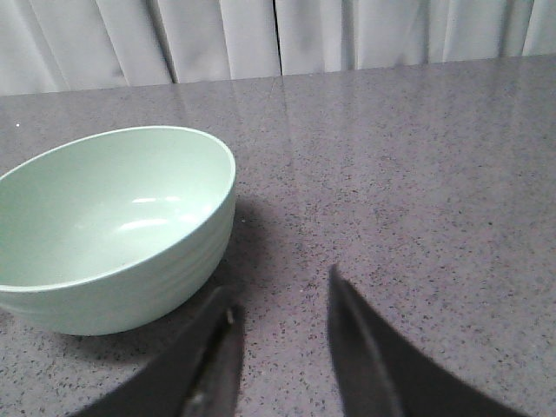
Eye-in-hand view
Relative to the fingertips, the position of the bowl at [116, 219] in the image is higher.
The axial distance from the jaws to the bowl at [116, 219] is 27 cm.
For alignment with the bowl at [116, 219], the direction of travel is left.
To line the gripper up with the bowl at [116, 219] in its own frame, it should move 15 cm left and 9 cm down.
